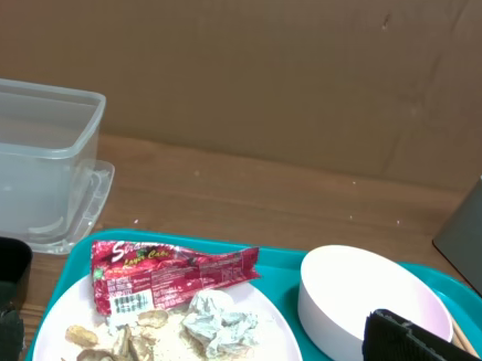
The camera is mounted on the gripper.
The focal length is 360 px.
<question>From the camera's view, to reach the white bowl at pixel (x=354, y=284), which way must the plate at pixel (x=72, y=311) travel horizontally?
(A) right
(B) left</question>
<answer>(A)</answer>
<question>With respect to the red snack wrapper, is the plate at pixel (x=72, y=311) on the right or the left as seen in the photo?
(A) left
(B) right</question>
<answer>(A)</answer>
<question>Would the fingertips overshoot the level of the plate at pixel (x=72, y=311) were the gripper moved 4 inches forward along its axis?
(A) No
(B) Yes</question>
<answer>(A)</answer>
